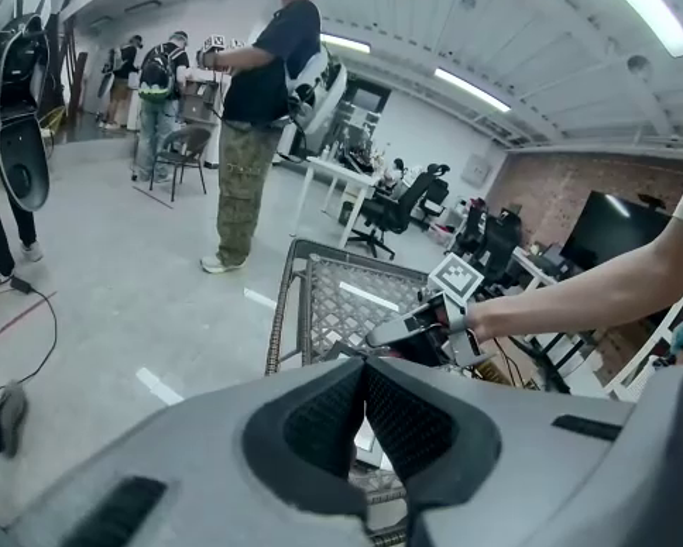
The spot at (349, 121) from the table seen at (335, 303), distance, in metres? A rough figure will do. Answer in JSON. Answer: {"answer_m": 4.9}
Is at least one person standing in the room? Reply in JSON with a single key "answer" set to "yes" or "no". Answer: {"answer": "yes"}
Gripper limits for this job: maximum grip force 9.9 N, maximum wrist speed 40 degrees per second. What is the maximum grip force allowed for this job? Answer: 9.9 N
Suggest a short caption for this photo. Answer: Gripper's view of a busy workshop
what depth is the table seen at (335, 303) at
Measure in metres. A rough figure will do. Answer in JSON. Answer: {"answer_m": 0.5}
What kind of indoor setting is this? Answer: A robotics lab or workshop
